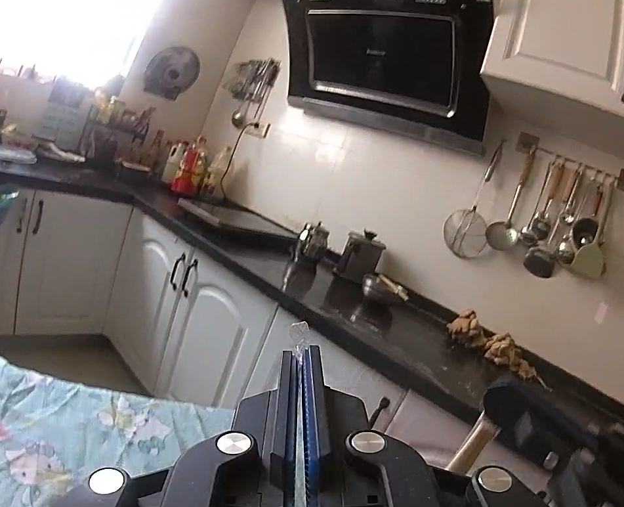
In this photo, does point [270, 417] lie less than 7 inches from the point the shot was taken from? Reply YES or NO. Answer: YES
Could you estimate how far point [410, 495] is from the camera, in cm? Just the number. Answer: 6.2
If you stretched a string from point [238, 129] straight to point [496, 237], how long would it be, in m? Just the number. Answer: 1.346
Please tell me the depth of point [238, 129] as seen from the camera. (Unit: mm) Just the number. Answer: 1958
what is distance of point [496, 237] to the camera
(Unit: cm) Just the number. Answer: 120.0
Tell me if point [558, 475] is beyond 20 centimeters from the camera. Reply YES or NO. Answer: NO
